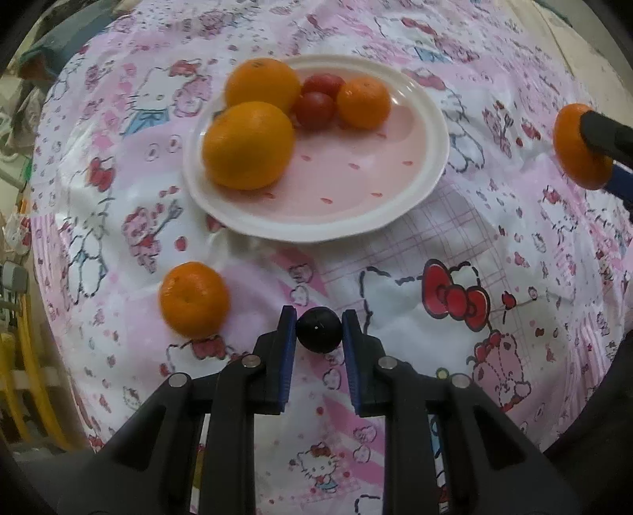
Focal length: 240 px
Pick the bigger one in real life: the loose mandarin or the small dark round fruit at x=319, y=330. The loose mandarin
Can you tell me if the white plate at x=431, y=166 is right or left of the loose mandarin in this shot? Right
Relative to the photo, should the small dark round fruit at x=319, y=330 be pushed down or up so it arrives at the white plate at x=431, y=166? Up
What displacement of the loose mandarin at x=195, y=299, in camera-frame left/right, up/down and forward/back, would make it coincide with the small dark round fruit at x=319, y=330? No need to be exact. 63 millimeters right / 13 millimeters down / 1 millimeter back
